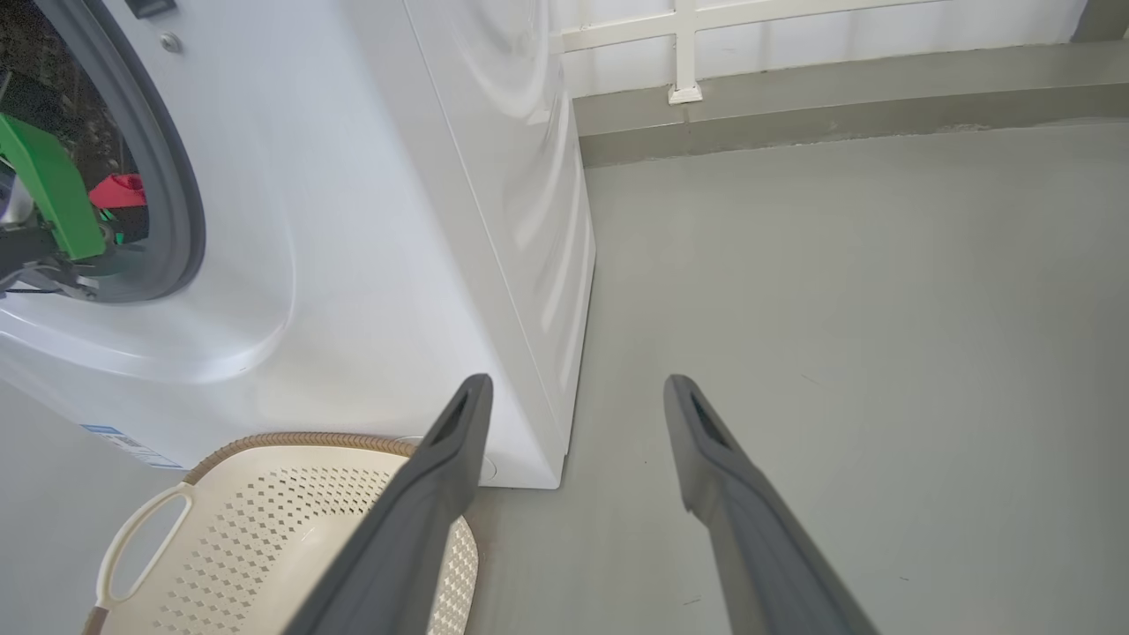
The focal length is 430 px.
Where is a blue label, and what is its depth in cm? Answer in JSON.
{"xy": [124, 444], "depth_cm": 52.9}
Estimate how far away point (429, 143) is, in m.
0.211
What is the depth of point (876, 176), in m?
0.732
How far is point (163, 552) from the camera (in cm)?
37.9
